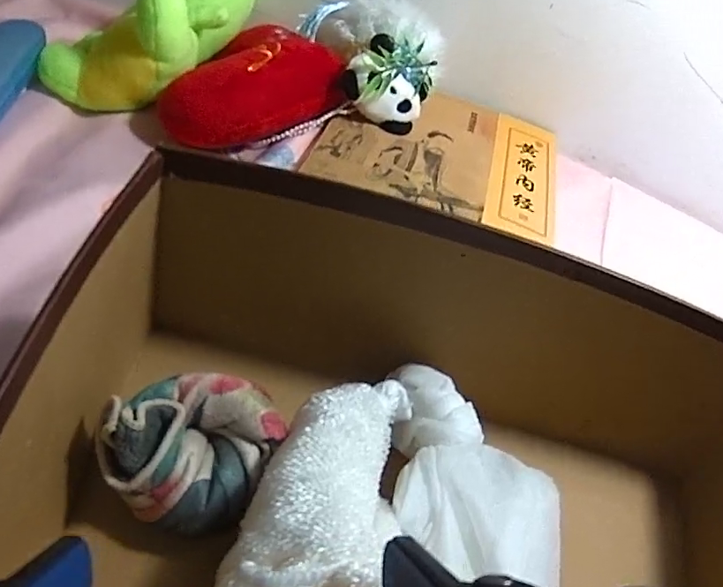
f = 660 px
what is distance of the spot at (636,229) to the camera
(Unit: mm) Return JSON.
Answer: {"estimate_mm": 520}
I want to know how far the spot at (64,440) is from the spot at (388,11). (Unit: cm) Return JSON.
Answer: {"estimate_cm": 40.1}
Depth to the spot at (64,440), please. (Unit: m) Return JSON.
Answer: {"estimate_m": 0.223}
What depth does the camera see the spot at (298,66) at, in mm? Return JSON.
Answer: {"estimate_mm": 463}
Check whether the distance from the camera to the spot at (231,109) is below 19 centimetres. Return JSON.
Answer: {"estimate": false}
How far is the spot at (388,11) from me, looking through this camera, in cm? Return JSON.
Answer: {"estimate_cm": 48.2}
